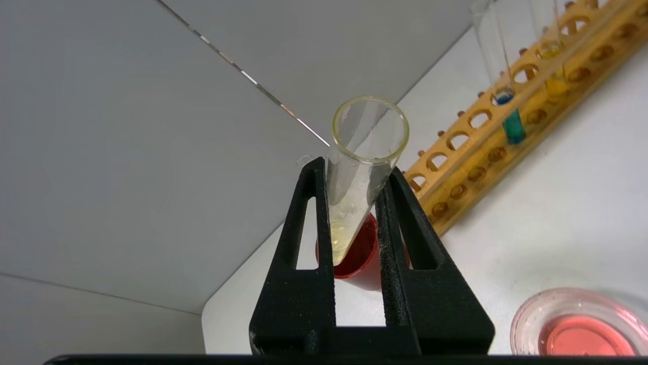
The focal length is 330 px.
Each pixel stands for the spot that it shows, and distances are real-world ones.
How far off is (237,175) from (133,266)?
22.4 cm

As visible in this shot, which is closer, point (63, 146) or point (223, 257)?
point (63, 146)

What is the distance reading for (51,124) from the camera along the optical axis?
1.192 feet

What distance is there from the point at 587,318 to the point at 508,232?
0.10m

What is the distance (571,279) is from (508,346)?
0.08 m

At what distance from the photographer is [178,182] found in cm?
46.2

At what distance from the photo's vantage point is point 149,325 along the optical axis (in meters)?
0.60

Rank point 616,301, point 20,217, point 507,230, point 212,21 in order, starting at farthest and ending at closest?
point 20,217 → point 212,21 → point 507,230 → point 616,301

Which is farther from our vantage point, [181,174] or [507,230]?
[181,174]

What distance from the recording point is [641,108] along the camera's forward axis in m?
0.32

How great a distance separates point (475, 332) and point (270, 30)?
1.328 ft

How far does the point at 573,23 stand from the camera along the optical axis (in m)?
0.32

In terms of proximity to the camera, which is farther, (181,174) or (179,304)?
(179,304)

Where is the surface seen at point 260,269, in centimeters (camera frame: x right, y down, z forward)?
(-10.4, 15.5, 56.4)

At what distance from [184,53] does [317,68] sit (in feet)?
0.56

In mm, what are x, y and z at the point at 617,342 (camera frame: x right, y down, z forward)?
(230, 126, 252)

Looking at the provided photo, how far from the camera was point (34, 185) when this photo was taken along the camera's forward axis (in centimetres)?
39.2

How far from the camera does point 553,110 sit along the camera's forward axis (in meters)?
0.36

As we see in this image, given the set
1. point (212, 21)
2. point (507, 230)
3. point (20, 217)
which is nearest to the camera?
point (507, 230)

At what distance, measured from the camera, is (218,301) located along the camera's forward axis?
1.963 feet

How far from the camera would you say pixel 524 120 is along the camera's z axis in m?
0.37

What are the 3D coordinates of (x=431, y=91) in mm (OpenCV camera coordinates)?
(169, -135, 498)

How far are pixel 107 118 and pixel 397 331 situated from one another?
16.87 inches
